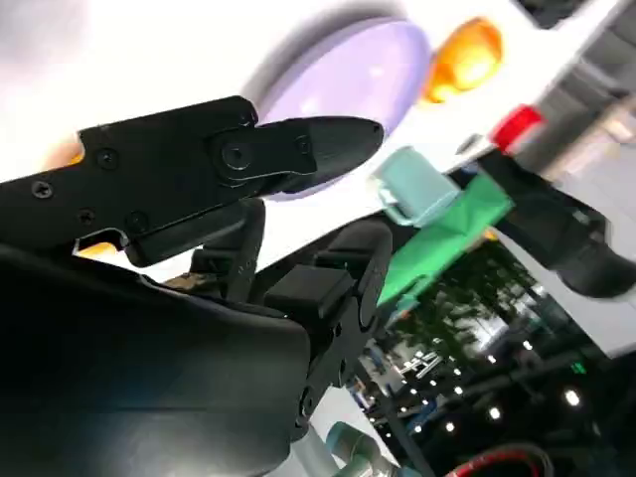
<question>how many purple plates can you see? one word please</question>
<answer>one</answer>
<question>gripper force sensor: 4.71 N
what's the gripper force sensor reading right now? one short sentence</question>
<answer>the gripper force sensor reads 4.71 N.</answer>
<question>What's the distance between point 172,25 and the plate seen at 348,83, in centimetres?</question>
<answer>~16.2 centimeters</answer>
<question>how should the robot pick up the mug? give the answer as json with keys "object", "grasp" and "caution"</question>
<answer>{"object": "mug", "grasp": "hold it by the handle or gently around the body", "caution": "keep it upright in case there is something inside and don't squeeze too hard"}</answer>
<question>Give me the depth of point 578,355. In centimetres, please.</question>
<answer>~389.5 centimeters</answer>
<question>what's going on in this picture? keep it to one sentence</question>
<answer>a black robot gripper is over a white table with a purple plate, a shiny orange object and a pale teal mug, with a dark area dotted with lights in the background.</answer>
<question>Camera distance of the plate seen at 348,83, in centimetres?</question>
<answer>~32.3 centimeters</answer>
